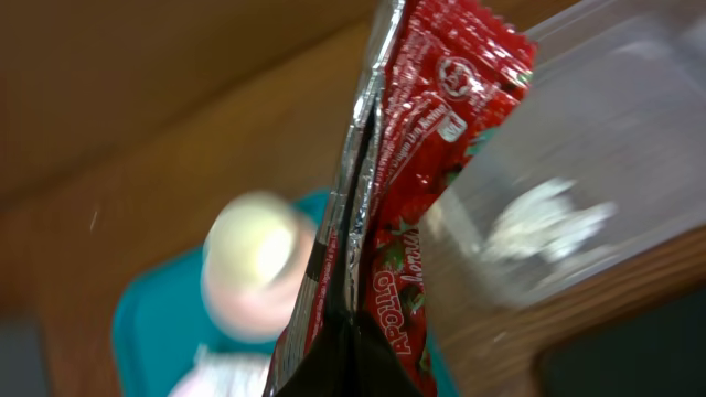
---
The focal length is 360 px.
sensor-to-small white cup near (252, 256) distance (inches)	12
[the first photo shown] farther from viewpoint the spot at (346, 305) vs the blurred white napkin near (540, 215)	blurred white napkin near (540, 215)
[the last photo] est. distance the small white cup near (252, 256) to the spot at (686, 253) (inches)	15
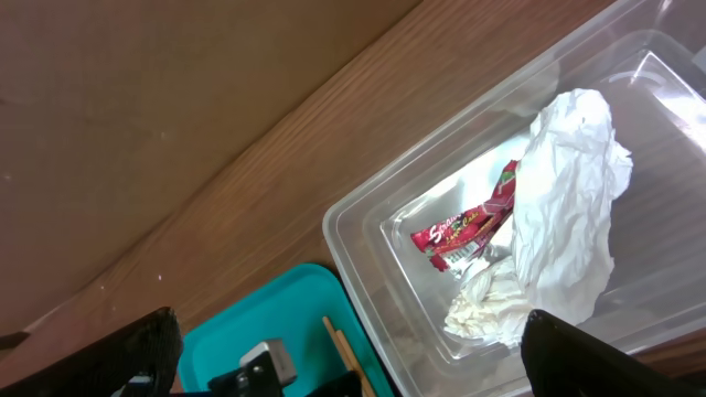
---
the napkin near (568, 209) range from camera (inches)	10
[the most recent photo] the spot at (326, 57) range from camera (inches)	16
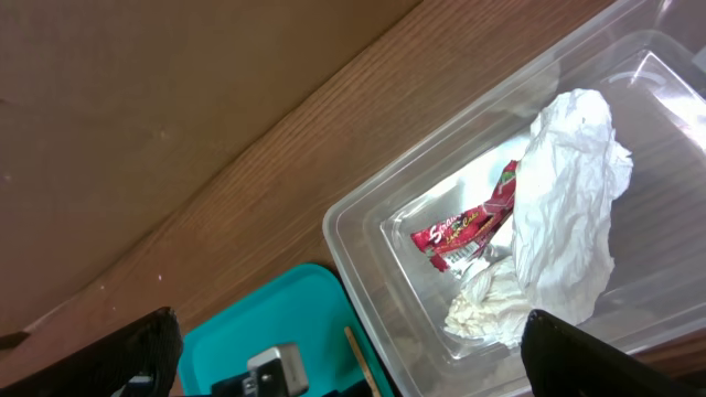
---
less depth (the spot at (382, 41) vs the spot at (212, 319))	spot at (382, 41)
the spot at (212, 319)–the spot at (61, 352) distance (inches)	18
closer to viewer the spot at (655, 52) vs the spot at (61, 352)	spot at (655, 52)
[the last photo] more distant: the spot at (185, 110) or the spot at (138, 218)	spot at (138, 218)
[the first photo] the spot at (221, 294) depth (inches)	13
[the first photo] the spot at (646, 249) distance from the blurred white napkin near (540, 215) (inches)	4
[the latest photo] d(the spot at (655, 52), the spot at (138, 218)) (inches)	26
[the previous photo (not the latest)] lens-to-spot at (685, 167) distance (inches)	11
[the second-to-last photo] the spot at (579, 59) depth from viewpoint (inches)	11
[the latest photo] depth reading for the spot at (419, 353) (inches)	15
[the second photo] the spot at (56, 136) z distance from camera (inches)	14
